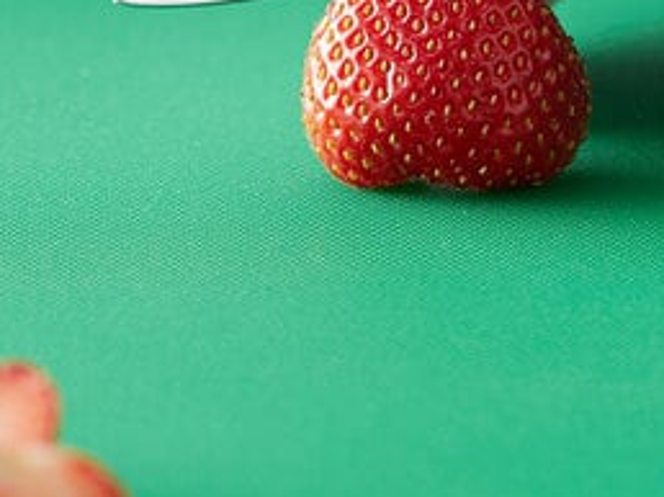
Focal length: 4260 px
Where along the depth axis is the red strawberry seen at column 443, row 73, counting from the camera? Give it in millimetres. Format: JSON -> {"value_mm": 576}
